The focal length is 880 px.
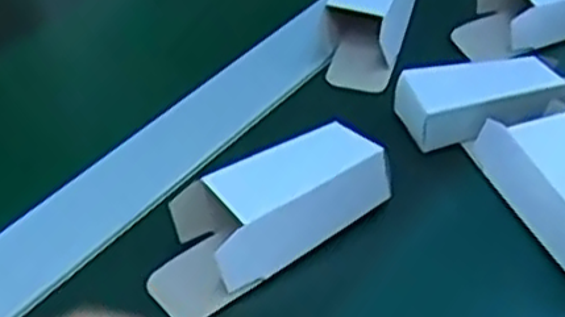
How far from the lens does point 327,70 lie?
588 mm

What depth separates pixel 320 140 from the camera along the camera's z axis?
1.597 ft

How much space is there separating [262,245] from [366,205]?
67 mm

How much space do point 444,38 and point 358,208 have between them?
0.600 feet

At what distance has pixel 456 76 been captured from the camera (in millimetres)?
527

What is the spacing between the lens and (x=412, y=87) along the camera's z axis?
51.1 cm

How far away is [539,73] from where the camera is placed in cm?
52.3

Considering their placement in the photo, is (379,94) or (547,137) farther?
(379,94)

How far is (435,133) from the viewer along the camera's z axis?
51.1 centimetres

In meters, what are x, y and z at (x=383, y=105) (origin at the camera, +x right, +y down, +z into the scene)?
(0.065, -0.034, 0.564)

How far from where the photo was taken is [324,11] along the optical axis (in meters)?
0.597

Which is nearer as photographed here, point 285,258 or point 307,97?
point 285,258

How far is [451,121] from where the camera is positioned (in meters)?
0.506

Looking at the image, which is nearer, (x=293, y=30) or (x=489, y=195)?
(x=489, y=195)

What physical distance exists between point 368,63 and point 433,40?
0.058 m

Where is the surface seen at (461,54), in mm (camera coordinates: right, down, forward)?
(124, -72, 605)

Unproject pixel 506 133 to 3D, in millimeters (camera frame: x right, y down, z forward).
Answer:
(126, -14, 488)

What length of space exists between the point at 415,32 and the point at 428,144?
0.132 meters

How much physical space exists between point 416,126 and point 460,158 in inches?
1.30

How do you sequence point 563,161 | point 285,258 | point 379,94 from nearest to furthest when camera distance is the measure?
point 563,161 < point 285,258 < point 379,94

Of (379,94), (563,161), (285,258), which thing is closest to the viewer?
(563,161)

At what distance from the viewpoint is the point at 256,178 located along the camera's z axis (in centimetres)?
46.4

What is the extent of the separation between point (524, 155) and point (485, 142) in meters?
0.039
